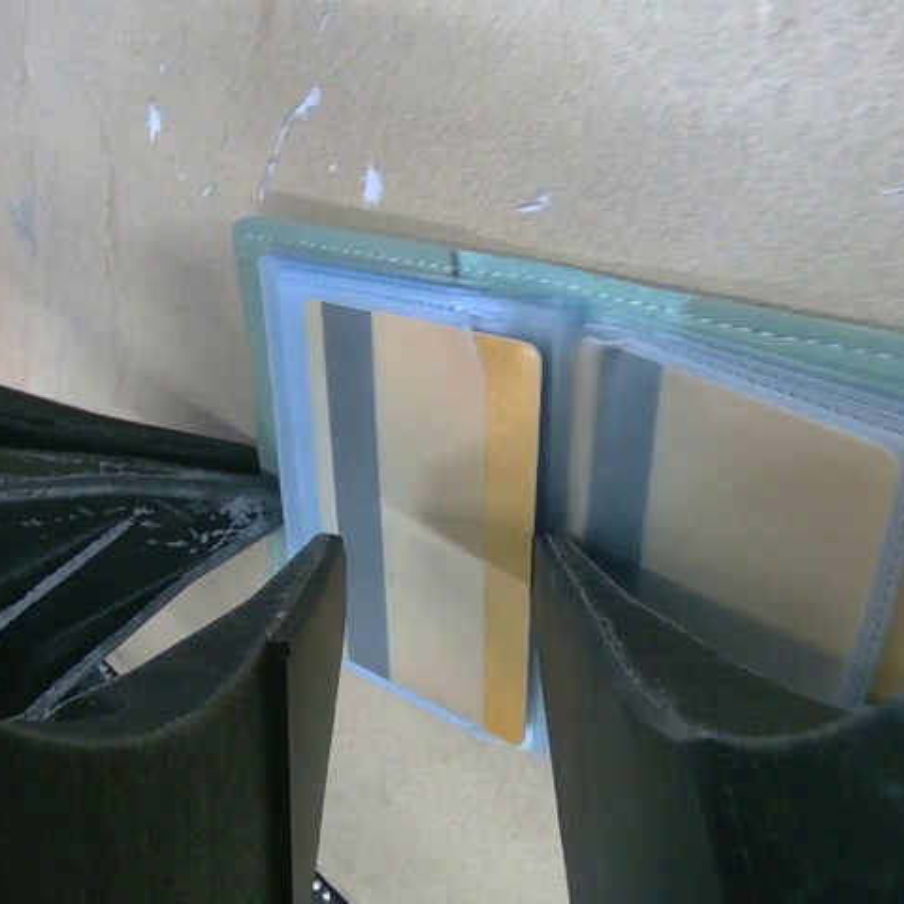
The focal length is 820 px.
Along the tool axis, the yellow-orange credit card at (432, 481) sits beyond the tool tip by 16 mm.
